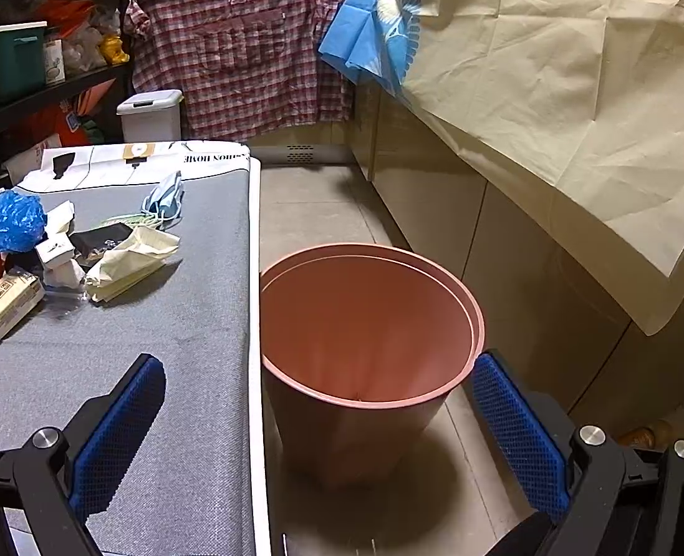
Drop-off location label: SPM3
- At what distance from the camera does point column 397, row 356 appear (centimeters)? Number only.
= 53.6
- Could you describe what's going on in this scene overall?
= A gripper with two blue-padded fingers is facing a cluttered indoor space, with a grey-covered table holding crumpled bits and pieces on the left. An open, empty-looking reddish container stands on the tiled floor beside the table. Behind it are a checked cloth, a shelf of assorted items and a surface draped with a beige sheet.
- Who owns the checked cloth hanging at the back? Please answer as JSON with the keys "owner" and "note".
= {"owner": null, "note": "The photo doesn't show who owns the checked cloth."}
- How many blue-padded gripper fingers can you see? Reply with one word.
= Two
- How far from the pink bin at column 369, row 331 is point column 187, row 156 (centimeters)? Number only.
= 41.5
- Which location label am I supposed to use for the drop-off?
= The drop-off location label is SPM3.
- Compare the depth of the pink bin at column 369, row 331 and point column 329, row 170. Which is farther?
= point column 329, row 170
